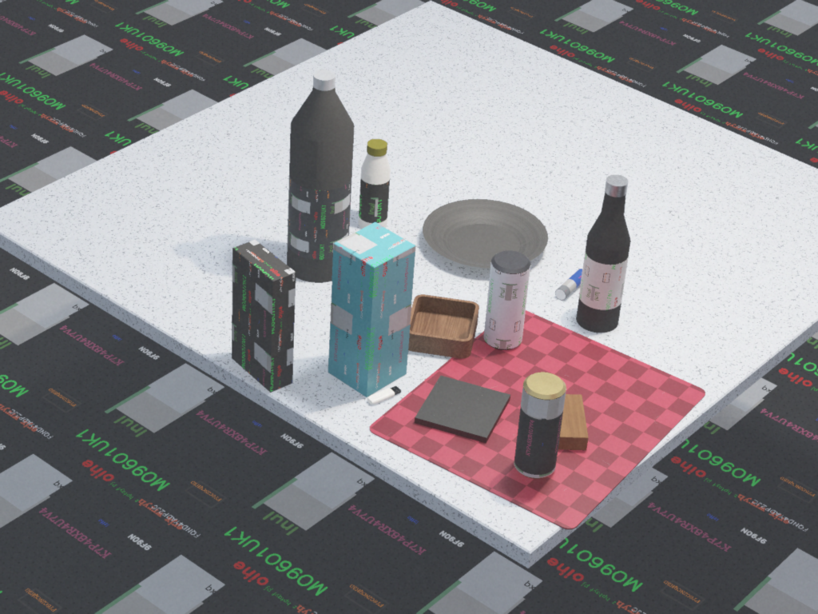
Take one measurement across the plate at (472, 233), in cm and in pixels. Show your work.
Physical size ≈ 18.4 cm
Opposite edges: (423, 233), (547, 233)
Apparent size = 547 - 423 = 124 px
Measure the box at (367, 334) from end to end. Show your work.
Physical size ≈ 22.8 cm
Opposite edges: (363, 395), (376, 223)
Apparent size = √((376 - 363)² + (395 - 223)²) = 172 px
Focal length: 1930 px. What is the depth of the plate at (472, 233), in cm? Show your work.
Depth = focal length · physical size / apparent size = 1930 · 18.4 / 124 = 286.4 cm
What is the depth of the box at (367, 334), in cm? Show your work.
Depth = focal length · physical size / apparent size = 1930 · 22.8 / 172 = 255.8 cm
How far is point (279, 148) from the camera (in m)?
3.039
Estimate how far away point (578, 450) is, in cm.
246.9
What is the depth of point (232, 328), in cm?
255.5
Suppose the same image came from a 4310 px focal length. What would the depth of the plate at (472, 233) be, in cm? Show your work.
Depth = focal length · physical size / apparent size = 4310 · 18.4 / 124 = 639.5 cm
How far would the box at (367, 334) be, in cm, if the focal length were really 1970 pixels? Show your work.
Depth = focal length · physical size / apparent size = 1970 · 22.8 / 172 = 261.1 cm
